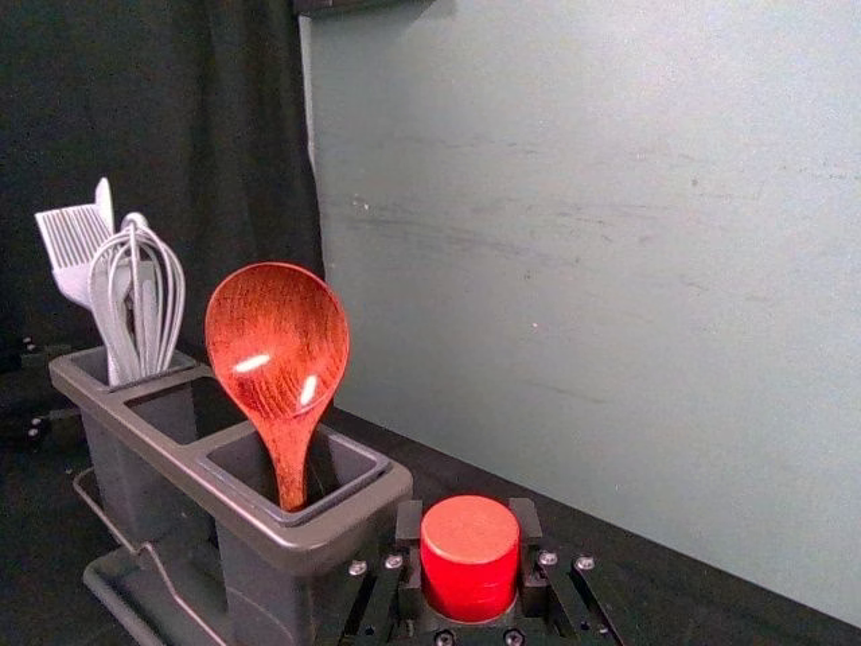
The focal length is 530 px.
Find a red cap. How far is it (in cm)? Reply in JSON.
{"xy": [468, 549], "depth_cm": 13.2}
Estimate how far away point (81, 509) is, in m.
0.421
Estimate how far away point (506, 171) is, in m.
0.718
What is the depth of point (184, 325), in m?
0.902
